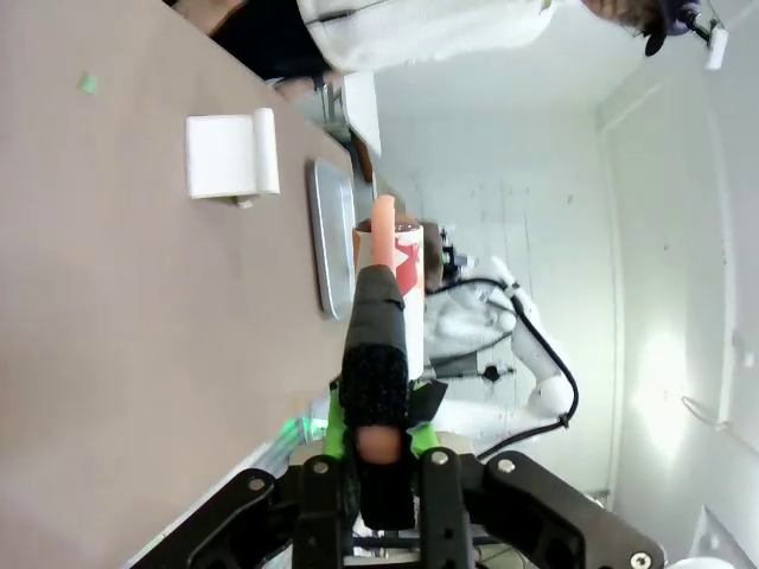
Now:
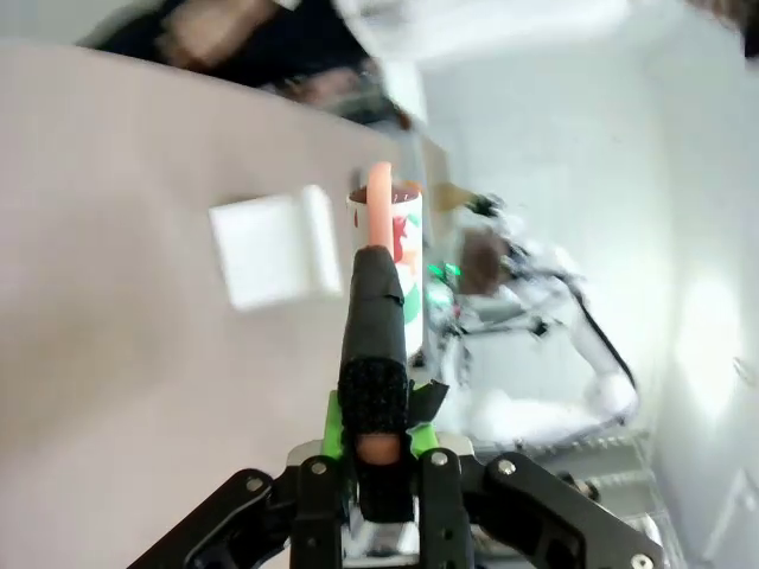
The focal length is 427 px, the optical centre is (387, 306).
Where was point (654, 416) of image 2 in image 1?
[611, 467]
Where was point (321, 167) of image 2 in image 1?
[279, 138]
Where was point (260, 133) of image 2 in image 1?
[232, 86]
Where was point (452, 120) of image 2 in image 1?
[414, 175]
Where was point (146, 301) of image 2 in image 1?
[127, 149]
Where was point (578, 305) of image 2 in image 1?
[516, 307]
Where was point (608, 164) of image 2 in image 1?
[564, 219]
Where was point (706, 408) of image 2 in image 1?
[662, 450]
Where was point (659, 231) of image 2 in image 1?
[613, 284]
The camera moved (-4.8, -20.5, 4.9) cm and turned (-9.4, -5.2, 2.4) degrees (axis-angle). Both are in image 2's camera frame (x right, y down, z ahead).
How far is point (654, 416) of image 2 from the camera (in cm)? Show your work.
In image 1: (611, 467)
Lens distortion: too large to triangulate
Depth by eye ~ 388.0 cm
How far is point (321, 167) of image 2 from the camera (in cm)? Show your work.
In image 1: (279, 138)
Lens distortion: too large to triangulate
Depth by eye ~ 64.4 cm
